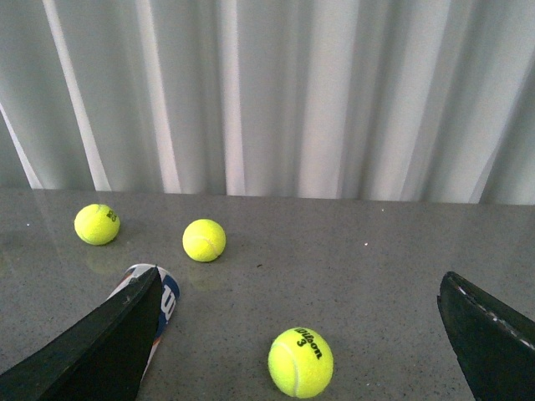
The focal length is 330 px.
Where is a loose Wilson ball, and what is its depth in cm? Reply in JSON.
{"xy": [299, 362], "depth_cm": 32.5}
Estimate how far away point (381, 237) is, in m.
0.609
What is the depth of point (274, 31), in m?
0.573
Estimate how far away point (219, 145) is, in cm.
70.3
